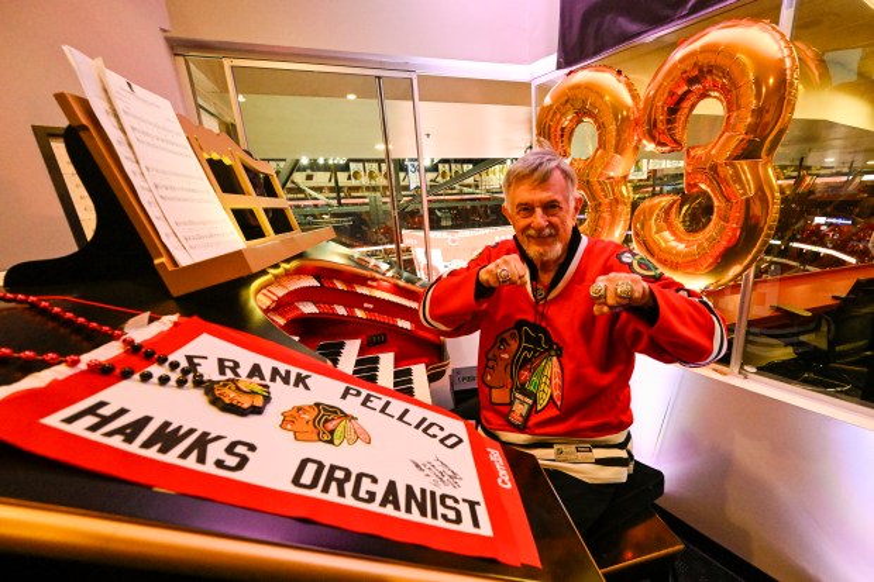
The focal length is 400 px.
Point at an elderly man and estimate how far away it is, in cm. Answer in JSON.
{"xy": [567, 333], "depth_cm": 83.6}
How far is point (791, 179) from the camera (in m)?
1.30
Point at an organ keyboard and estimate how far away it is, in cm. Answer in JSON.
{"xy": [357, 323], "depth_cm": 102.7}
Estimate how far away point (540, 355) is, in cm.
85.9
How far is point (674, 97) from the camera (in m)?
1.12
